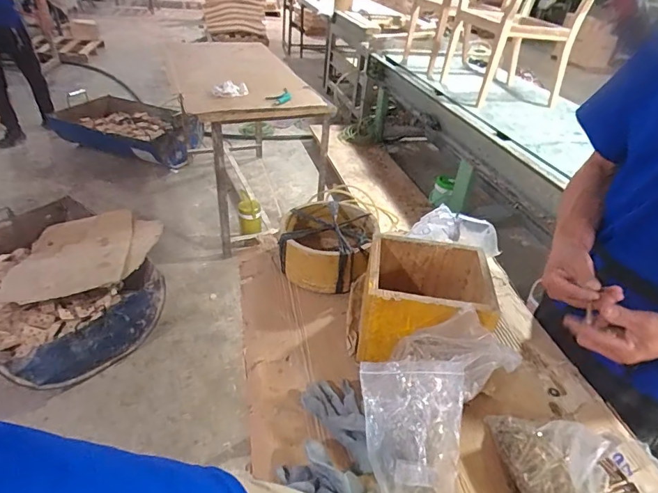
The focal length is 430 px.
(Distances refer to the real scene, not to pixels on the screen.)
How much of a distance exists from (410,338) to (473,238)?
1.295 ft

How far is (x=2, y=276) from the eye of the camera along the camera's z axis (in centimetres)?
205.1

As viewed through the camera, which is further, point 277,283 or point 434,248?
point 277,283

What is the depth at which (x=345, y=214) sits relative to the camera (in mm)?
1000

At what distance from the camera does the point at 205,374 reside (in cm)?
176.7

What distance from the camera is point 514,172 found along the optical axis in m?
2.146

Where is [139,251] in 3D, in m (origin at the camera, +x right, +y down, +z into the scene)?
(-0.872, 0.025, 1.950)

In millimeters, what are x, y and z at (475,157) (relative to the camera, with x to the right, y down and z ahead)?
(855, -518, 2493)

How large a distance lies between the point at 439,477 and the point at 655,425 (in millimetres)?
476

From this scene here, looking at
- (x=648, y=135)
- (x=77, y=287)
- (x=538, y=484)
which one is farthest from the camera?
(x=77, y=287)

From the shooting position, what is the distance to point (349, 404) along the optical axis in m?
0.693

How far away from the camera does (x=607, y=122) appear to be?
813 mm

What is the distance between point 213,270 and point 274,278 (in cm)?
144.8

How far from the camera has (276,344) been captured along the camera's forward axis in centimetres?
82.1

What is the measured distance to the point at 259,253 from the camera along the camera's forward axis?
104.0 cm

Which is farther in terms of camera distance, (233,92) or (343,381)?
(233,92)

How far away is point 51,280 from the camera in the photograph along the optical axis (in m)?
1.861

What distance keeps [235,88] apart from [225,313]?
1098mm

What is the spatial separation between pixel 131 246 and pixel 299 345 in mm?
1464

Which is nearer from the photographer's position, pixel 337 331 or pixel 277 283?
pixel 337 331

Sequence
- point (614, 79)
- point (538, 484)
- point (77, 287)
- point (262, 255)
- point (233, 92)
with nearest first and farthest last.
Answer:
point (538, 484)
point (614, 79)
point (262, 255)
point (77, 287)
point (233, 92)

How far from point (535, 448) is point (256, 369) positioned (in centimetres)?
46.7

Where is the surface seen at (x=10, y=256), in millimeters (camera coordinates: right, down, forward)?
(-1629, 52, 2157)
